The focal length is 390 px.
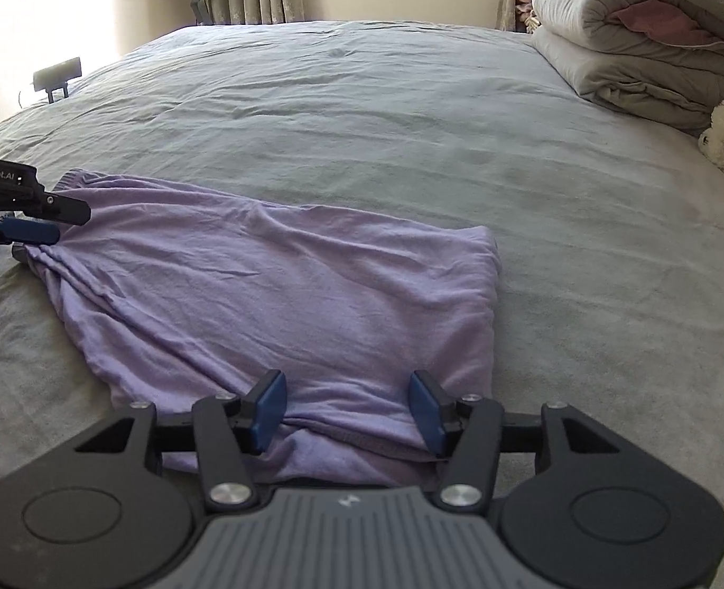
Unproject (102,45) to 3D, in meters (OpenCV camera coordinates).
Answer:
(-1.441, -1.390, 1.508)

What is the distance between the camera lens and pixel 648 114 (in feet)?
1.487

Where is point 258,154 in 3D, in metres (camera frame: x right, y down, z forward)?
(-0.095, -0.129, 0.339)

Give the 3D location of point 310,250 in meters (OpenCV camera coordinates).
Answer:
(-0.029, -0.025, 0.217)

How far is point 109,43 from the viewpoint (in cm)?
154.1

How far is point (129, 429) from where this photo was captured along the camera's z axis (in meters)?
0.077

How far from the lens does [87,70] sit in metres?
1.491

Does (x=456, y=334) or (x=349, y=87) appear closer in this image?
(x=456, y=334)

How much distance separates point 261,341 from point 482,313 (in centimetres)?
10.1

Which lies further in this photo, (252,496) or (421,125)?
(421,125)

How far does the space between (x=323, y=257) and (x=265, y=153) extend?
0.181 metres

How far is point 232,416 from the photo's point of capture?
0.097m

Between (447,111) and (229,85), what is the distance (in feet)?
1.177

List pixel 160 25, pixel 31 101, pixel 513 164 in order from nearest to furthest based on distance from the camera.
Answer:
pixel 513 164
pixel 31 101
pixel 160 25

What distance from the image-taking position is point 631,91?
459 millimetres

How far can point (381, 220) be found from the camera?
230 millimetres

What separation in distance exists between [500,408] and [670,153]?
1.613 feet

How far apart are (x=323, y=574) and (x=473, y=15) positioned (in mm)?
2514

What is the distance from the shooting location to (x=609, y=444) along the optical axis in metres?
0.067

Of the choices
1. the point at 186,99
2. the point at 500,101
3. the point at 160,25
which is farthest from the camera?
the point at 160,25

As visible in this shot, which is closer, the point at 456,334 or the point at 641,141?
the point at 456,334

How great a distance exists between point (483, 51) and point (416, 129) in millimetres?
574

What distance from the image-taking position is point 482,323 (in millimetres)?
168
